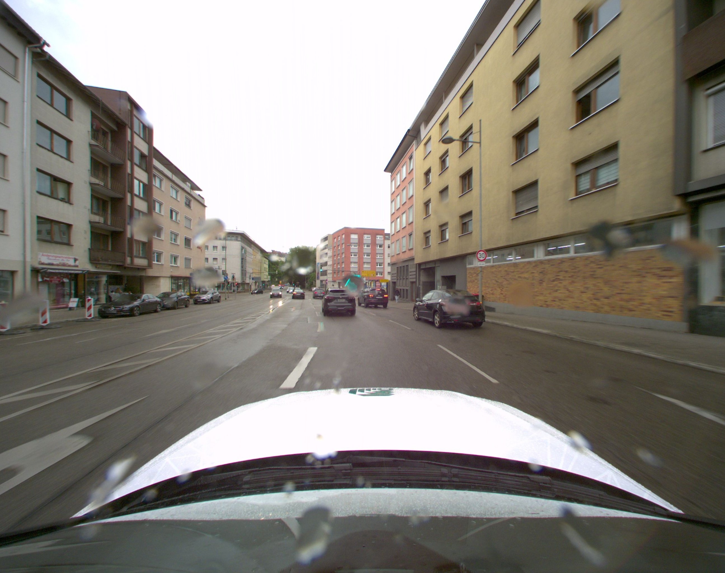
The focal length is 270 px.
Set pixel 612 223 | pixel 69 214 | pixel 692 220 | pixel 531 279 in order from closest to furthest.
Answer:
pixel 692 220 → pixel 612 223 → pixel 531 279 → pixel 69 214

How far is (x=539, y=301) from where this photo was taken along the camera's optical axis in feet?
41.3

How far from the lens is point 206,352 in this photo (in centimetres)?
656

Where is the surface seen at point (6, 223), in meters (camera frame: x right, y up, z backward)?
(-19.92, 3.33, -14.97)

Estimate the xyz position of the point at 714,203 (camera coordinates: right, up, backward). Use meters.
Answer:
(9.08, 2.10, -7.10)

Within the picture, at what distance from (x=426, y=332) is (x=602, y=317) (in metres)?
6.50

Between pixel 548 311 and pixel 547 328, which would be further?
pixel 548 311

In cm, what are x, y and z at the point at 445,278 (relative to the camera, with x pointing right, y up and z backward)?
(649, 55, -2270)

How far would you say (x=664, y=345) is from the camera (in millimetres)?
6415

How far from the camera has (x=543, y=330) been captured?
28.8 ft

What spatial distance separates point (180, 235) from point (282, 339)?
3647 centimetres

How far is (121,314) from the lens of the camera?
16.7 meters

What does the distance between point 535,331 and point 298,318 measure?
10394mm

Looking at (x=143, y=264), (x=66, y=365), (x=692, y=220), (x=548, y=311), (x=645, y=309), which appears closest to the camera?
(x=66, y=365)

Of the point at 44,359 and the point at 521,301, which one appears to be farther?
the point at 521,301

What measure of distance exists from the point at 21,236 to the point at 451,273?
2708 cm

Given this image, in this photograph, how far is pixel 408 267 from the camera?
1206 inches

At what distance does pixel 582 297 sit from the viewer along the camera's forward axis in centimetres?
1057

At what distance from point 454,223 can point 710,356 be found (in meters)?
15.3

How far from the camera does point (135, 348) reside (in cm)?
714

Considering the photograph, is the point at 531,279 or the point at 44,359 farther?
the point at 531,279

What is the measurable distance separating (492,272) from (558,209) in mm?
5404

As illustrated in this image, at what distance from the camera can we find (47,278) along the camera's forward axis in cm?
1746
